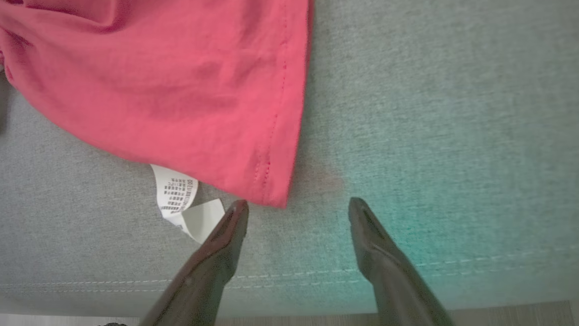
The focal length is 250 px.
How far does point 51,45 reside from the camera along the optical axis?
16.4 cm

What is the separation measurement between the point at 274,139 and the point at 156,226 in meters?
0.088

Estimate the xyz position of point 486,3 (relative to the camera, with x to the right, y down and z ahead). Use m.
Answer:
(0.086, -0.069, 0.109)

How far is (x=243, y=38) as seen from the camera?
0.449ft

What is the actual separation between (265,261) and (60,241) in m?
0.147

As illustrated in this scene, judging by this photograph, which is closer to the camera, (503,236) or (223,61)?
(503,236)

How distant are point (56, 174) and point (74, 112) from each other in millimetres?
45

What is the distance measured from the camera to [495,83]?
104mm

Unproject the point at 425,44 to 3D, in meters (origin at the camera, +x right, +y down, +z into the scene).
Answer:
(0.060, -0.053, 0.113)

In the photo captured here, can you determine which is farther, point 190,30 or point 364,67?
point 190,30

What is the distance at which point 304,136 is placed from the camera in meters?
0.123

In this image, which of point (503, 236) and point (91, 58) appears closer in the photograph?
point (503, 236)

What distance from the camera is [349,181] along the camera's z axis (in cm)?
11.7

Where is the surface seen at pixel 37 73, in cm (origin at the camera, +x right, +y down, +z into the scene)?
(-17.2, -6.2, 17.0)

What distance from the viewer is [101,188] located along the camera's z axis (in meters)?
0.152

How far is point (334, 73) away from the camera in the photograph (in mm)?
122

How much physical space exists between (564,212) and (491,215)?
0.029 meters

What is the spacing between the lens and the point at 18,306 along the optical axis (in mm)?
183

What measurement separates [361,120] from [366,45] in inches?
1.38

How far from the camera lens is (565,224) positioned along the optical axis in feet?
0.311
